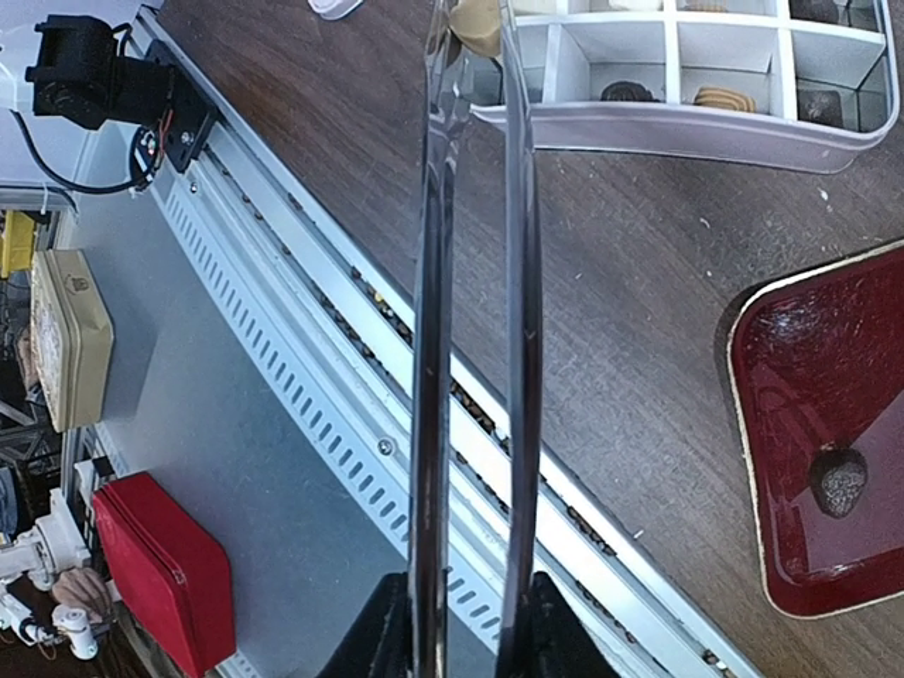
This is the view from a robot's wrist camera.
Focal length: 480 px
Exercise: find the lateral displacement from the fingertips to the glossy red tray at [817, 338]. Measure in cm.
That's 15.9 centimeters to the right.
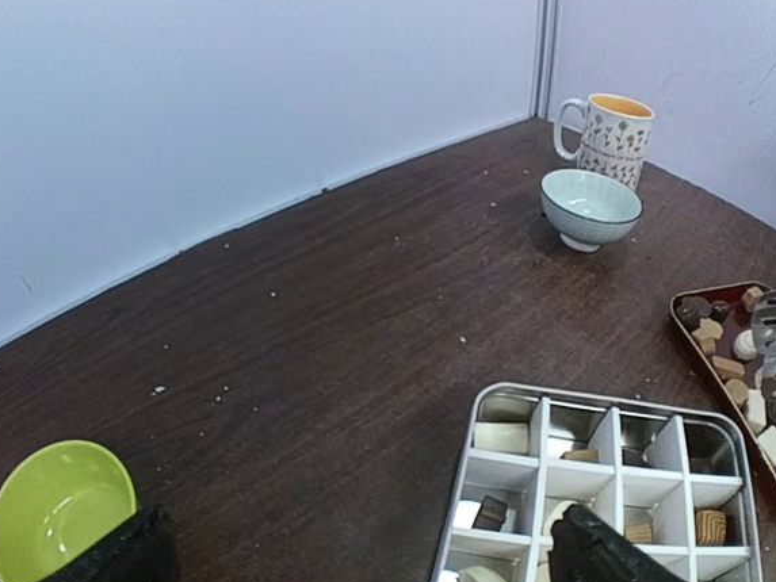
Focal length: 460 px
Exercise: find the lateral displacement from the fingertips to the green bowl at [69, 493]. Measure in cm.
That's 20.2 centimeters to the left.
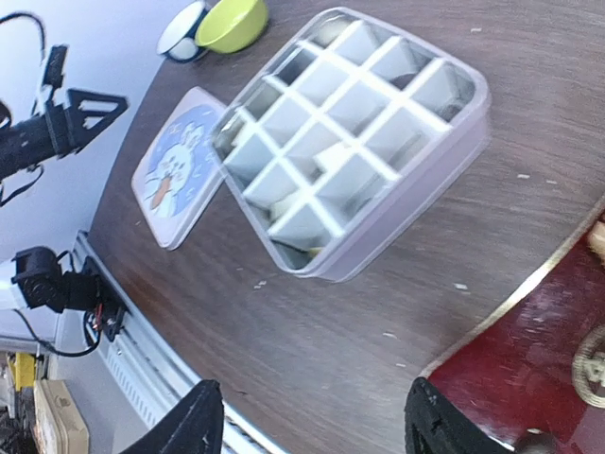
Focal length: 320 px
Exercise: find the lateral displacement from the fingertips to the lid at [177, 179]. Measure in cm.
That's 17.1 centimeters to the left.
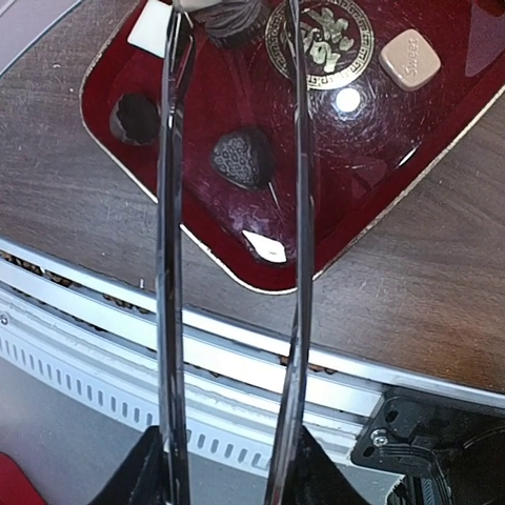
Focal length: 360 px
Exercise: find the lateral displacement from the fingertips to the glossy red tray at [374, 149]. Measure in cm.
That's 7.4 centimeters to the right.
